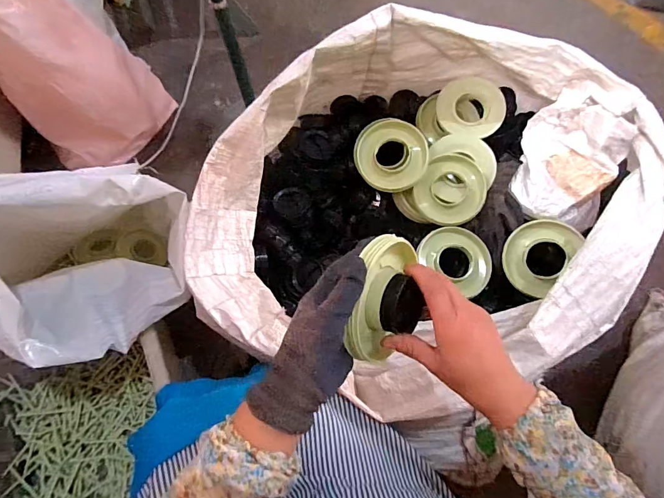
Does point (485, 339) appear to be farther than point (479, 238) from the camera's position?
No

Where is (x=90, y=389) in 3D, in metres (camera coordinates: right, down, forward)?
(-0.561, 0.325, 0.959)

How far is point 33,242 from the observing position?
972 mm

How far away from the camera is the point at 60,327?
29.20 inches

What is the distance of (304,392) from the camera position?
33.5 centimetres

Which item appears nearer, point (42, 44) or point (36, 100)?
point (42, 44)

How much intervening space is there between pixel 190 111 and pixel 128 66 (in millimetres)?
296

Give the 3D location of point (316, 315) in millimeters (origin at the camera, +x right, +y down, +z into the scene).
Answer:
(-12, 56, 338)

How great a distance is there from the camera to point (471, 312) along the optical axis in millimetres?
358

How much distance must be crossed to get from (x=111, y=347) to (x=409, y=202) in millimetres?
599

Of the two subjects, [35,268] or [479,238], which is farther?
[35,268]

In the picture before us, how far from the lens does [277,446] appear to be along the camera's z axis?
1.099 feet

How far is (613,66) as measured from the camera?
153.9 centimetres

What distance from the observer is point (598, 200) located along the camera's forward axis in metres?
0.68

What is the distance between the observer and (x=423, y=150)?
0.71m

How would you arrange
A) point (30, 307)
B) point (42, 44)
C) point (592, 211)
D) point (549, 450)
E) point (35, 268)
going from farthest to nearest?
point (35, 268) > point (42, 44) > point (30, 307) > point (592, 211) > point (549, 450)

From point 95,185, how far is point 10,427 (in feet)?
2.08

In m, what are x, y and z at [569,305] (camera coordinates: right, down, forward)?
(0.314, 0.074, 0.503)

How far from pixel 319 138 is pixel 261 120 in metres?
0.20

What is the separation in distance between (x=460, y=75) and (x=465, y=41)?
12.6cm

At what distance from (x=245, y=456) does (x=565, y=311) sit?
1.394 feet

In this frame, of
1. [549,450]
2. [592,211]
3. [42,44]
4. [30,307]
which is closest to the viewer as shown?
[549,450]

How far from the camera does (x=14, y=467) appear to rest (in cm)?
85.2
